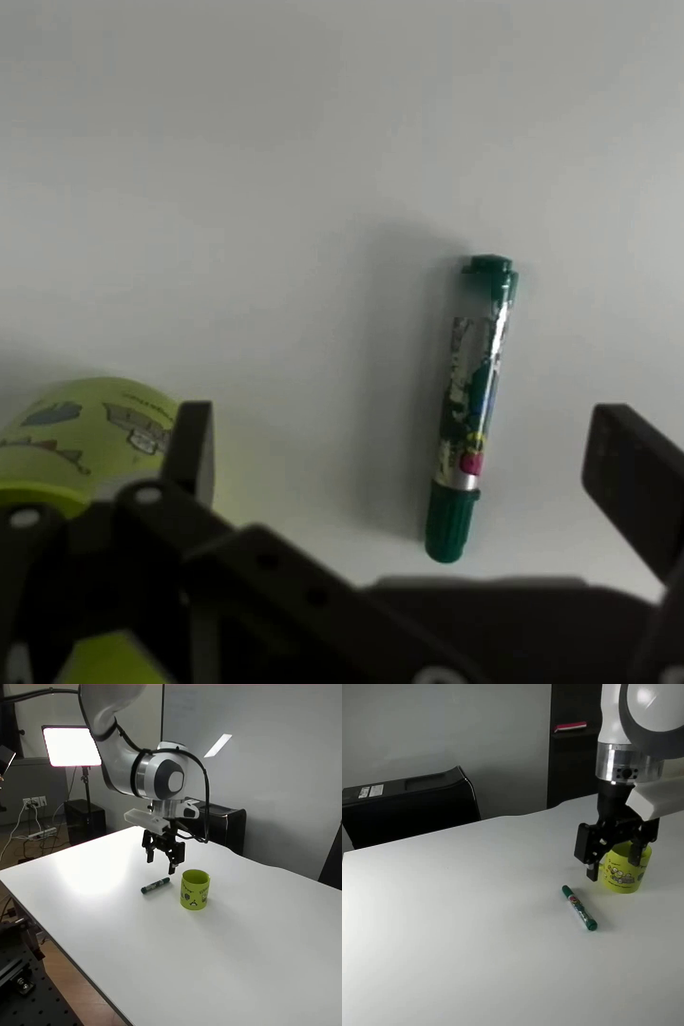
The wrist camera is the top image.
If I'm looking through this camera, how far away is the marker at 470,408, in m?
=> 0.261m
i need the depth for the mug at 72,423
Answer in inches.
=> 8.1in
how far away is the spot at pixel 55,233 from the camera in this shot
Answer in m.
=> 0.245m
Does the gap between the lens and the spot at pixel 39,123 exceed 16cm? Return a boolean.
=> true
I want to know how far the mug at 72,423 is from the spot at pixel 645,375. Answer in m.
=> 0.212m
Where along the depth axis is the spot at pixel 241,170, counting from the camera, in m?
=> 0.247m
